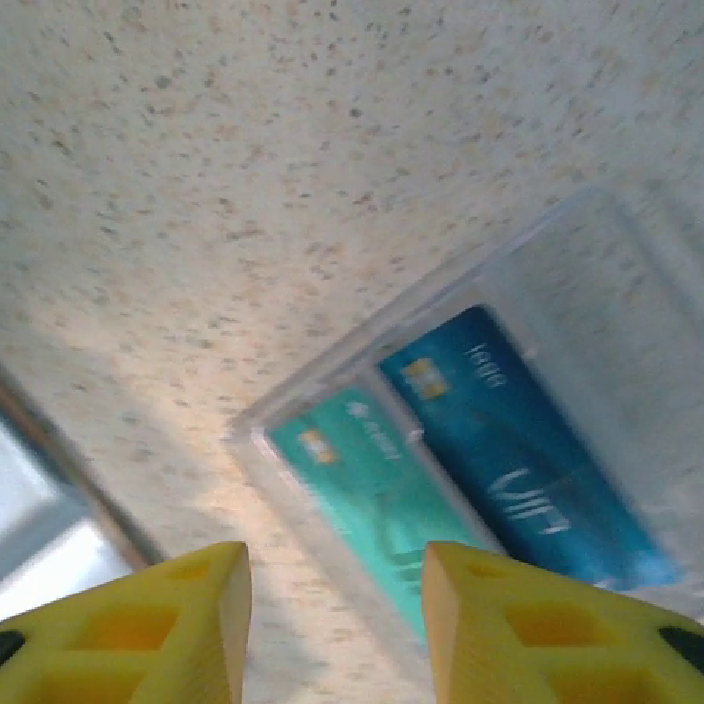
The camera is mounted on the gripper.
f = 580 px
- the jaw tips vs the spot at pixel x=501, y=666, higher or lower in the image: higher
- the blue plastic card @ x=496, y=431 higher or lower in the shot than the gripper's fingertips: higher
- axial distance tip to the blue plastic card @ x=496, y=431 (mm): 56
